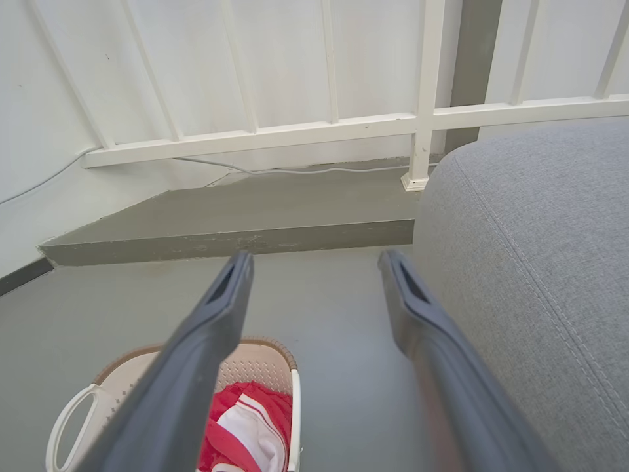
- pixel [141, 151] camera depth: 0.795 meters
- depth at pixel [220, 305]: 0.082 meters
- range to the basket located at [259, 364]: 0.468 meters
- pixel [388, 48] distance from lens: 0.859 meters
